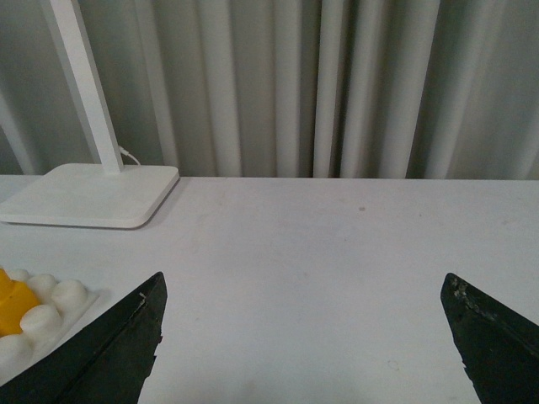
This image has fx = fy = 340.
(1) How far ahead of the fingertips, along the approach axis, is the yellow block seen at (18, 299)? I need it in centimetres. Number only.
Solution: 11.5
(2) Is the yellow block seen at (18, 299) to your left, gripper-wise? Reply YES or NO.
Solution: YES
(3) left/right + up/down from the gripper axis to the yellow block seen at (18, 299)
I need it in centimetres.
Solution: left: 20.9 and down: 12.7
